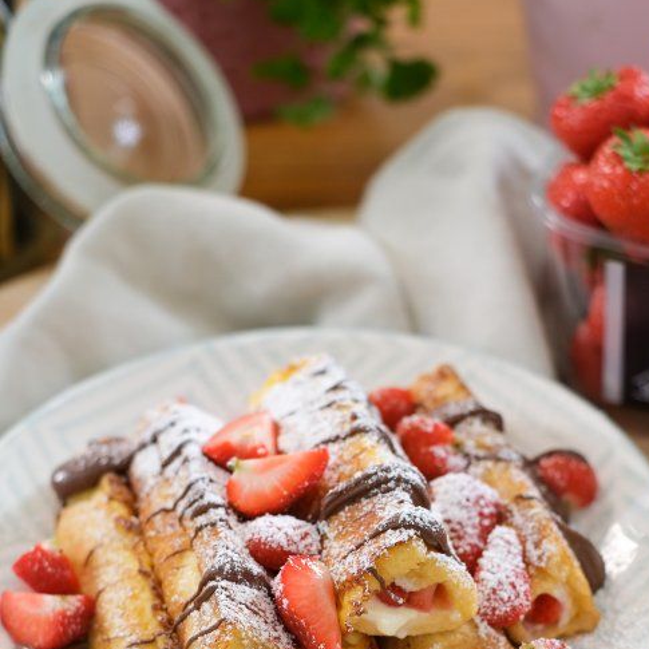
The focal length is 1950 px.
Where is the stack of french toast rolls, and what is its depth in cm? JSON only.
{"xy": [371, 545], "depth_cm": 57.3}
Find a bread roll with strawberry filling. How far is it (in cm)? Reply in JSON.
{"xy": [208, 565], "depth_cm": 58.9}
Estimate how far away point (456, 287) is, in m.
0.775
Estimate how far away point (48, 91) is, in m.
0.779
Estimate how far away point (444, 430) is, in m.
0.649
